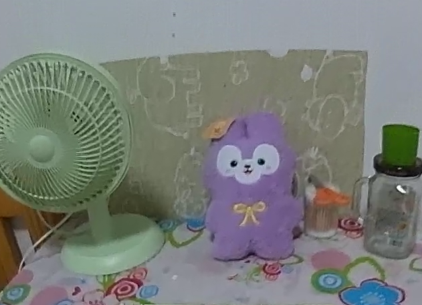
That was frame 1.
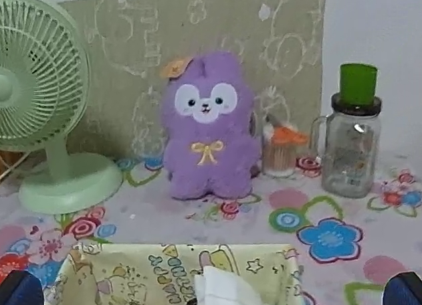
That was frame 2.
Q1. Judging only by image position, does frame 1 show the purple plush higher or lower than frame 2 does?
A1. Lower

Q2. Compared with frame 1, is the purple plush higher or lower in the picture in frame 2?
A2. Higher

